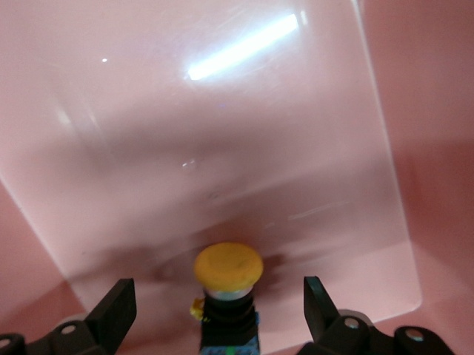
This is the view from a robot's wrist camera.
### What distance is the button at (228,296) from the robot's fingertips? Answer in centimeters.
1.0

